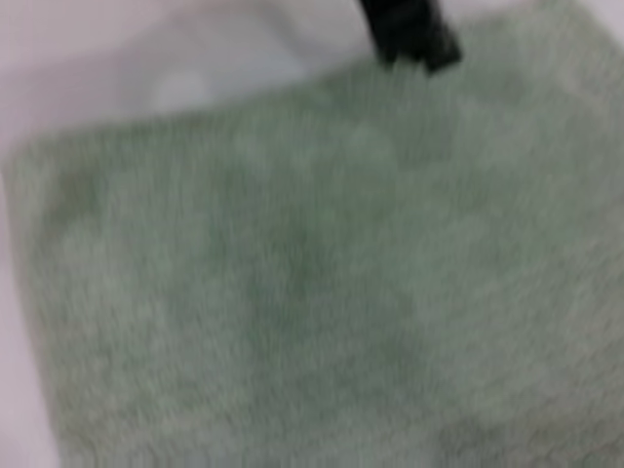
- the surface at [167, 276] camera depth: 0.271 metres.
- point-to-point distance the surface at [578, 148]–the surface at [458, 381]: 0.158 metres.
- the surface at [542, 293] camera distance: 0.286 metres.
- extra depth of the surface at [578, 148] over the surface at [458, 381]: 0.073 metres.
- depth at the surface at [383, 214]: 0.298 metres.
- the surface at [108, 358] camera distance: 0.250 metres.
